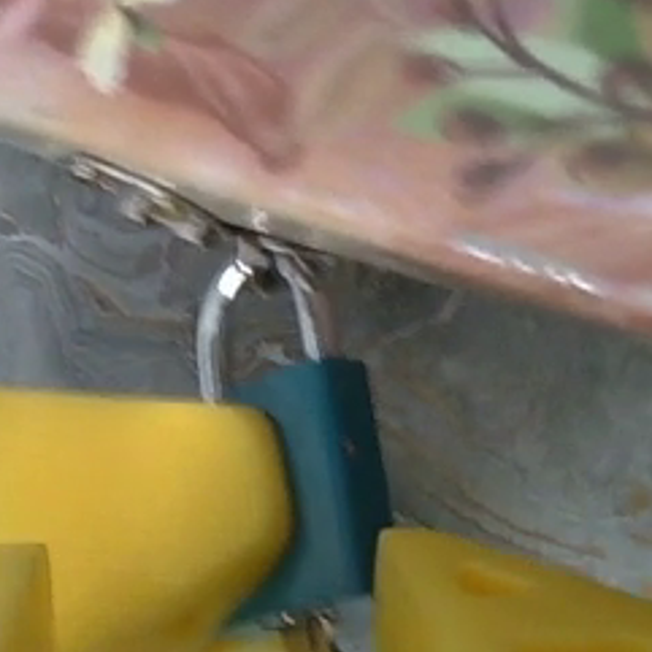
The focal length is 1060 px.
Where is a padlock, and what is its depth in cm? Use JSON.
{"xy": [315, 401], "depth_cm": 10.7}
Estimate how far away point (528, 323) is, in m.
0.158
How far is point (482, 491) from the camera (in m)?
0.157
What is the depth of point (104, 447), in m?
0.109
